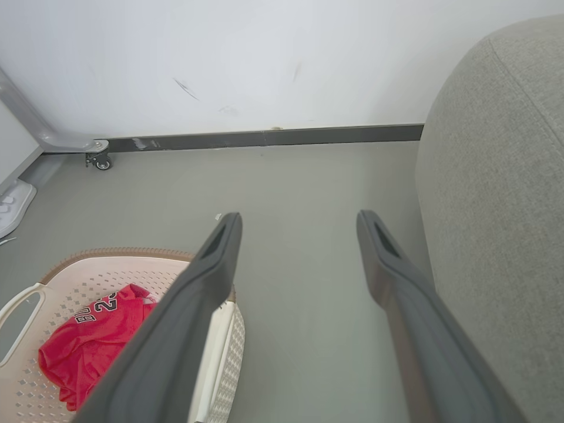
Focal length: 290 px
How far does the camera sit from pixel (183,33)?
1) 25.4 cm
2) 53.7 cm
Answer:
2) 53.7 cm
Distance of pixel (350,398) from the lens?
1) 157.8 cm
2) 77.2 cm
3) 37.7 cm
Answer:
3) 37.7 cm
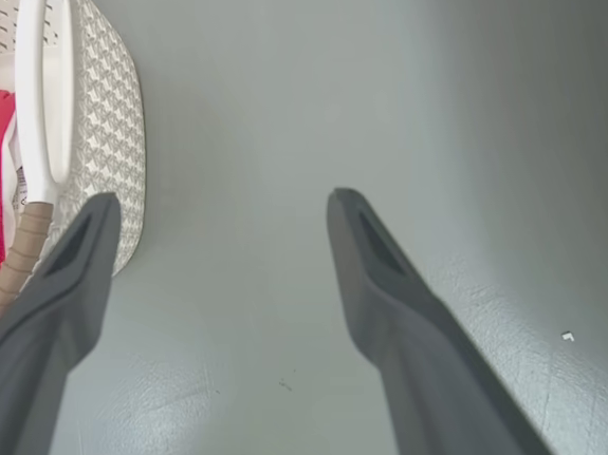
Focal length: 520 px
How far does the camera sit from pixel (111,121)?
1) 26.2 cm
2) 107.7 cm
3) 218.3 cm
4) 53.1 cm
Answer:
1) 26.2 cm
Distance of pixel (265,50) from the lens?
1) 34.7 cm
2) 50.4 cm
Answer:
1) 34.7 cm
